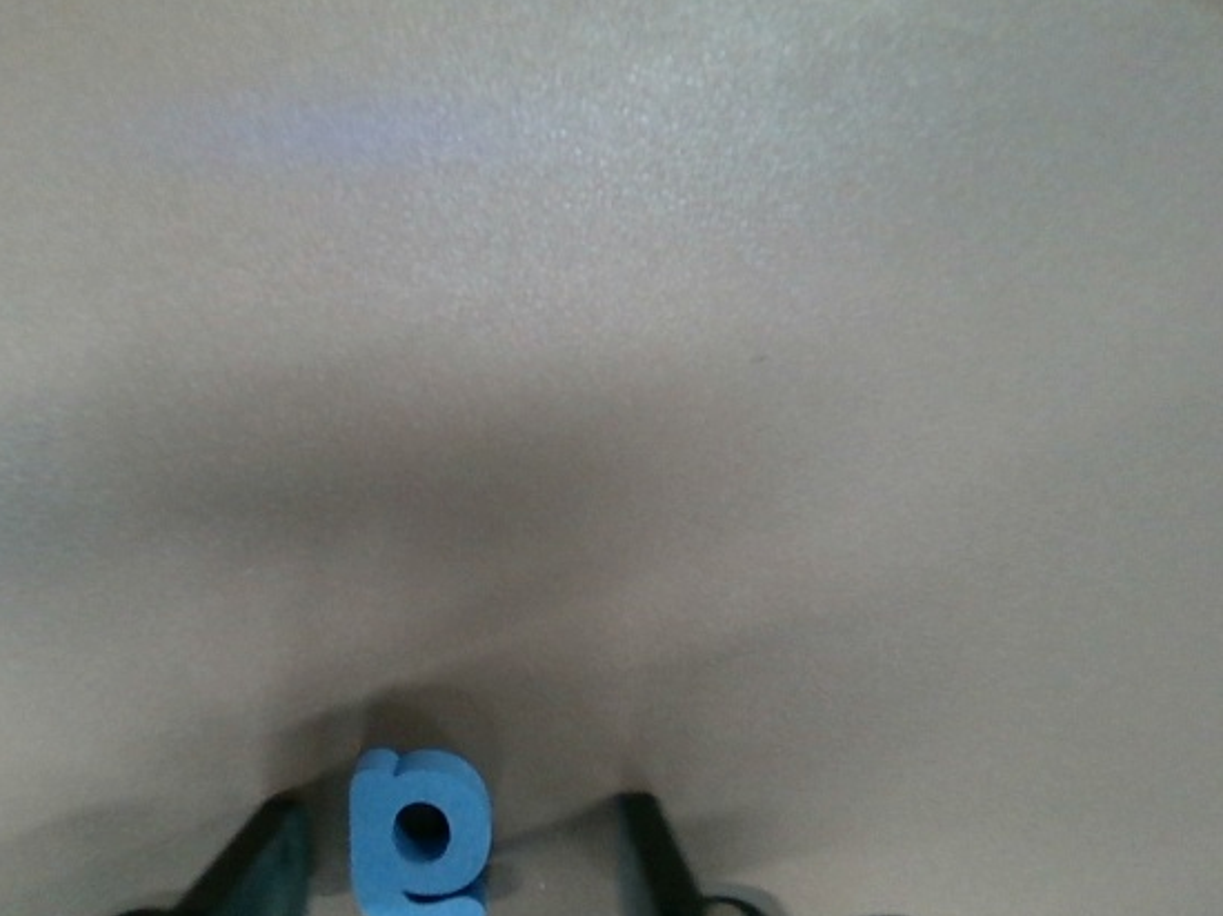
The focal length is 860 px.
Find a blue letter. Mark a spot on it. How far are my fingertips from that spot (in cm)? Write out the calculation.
Where the fingertips would meet: at (460, 828), depth ≈ 16.4 cm
Blue letter: at (419, 805), depth ≈ 15.0 cm
Ahead = object depth - fingertip depth = 15.0 - 16.4 = -1.4 cm
Right of the fingertips ≈ -0.6 cm
Down from the fingertips ≈ -0.9 cm
Total distance = √(ahead² + right² + down²) = √((-1.4)² + (-0.6)² + (-0.9)²) = 1.8 cm
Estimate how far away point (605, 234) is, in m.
0.128
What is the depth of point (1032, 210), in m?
0.128
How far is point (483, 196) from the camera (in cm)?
12.6
